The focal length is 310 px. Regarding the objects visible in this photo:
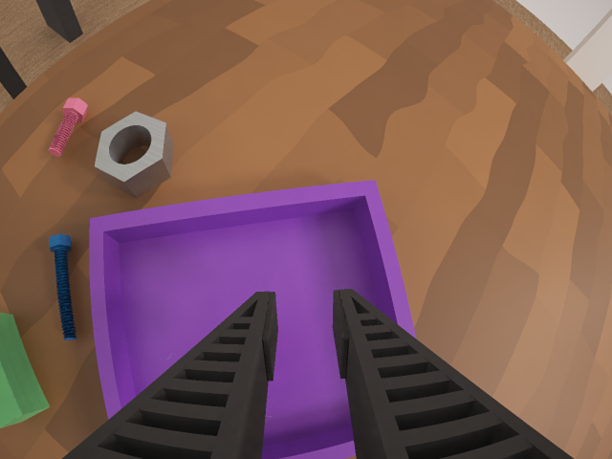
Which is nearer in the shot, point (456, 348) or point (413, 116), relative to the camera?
point (456, 348)

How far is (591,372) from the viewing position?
6.37 inches

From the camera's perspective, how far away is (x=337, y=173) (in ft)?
0.571

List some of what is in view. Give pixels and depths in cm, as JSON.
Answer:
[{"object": "bolt", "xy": [64, 291], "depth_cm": 12.0}, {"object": "tray", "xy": [217, 268], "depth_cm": 14.3}, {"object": "block", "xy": [1, 369], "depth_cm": 8.5}, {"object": "nut", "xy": [128, 141], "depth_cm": 15.0}]

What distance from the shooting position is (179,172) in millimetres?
159

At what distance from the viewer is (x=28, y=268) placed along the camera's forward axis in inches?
4.93

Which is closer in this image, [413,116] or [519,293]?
[519,293]

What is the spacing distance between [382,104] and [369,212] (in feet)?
0.319

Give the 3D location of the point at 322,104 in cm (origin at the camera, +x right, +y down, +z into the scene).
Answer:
(1.1, -8.1, 18.9)

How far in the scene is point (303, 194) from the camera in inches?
5.58

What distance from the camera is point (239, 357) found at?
6.4 centimetres

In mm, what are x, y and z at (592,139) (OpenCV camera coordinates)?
(364, -114, 262)

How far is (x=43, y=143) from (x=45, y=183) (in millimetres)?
33

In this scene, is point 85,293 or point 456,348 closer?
point 85,293

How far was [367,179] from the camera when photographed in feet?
0.578

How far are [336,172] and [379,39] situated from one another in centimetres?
14.7

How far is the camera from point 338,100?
0.193 m

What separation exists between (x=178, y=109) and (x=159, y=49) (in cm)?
6.9
